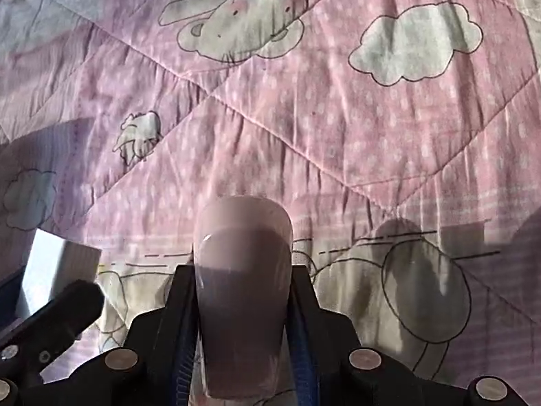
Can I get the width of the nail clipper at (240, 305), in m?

0.022 metres.

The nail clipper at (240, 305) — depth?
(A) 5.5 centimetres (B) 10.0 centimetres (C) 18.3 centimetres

(B)

